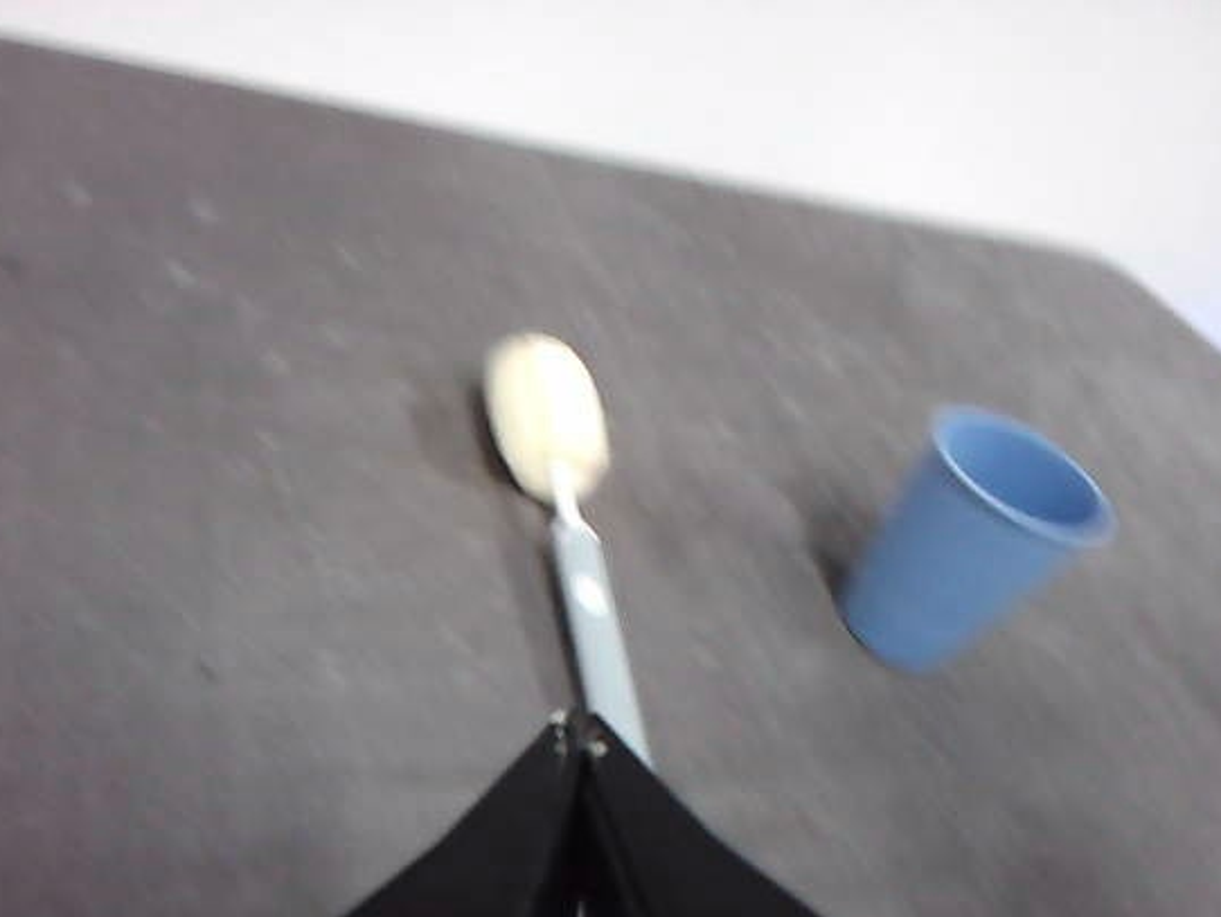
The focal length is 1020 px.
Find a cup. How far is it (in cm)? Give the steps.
Pixel: (967, 537)
Edge pixels: (913, 670), (1045, 437)
Size in pixels = √((1045 − 913)² + (670 − 437)²) = 268 px
True size ≈ 12.4 cm
Depth = focal length × true size ÷ size in pixels = 1020 × 12.4 ÷ 268 = 47.2 cm
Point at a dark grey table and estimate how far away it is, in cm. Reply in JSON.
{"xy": [134, 496], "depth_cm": 40.6}
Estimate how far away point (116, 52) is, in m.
0.667
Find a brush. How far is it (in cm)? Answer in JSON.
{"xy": [571, 530], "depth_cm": 45.3}
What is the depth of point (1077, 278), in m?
1.024
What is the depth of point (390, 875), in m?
0.328
